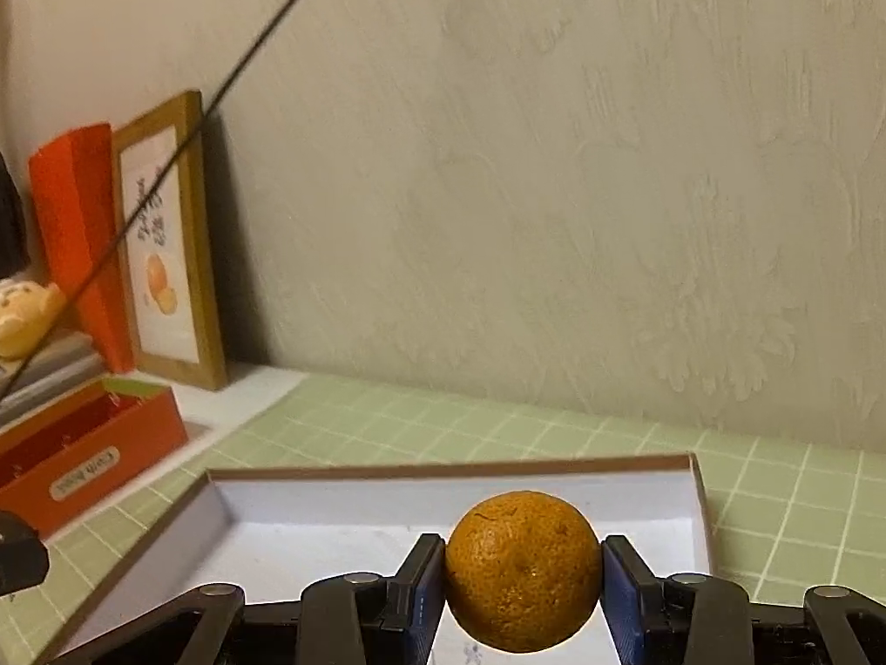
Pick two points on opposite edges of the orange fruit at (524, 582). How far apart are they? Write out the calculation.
Actual span ≈ 3.2 cm
Edges: (524, 491), (524, 653)
Span in pixels = 653 − 491 = 162 px
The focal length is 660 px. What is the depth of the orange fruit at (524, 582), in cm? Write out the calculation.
Distance = focal length × actual span / span in pixels = 660 × 3.2 / 162 = 13.0 cm
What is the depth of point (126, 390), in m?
0.62
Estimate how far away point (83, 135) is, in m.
0.71
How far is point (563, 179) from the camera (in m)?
0.47
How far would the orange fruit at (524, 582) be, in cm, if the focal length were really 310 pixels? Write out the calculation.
Distance = focal length × actual span / span in pixels = 310 × 3.2 / 162 = 6.1 cm
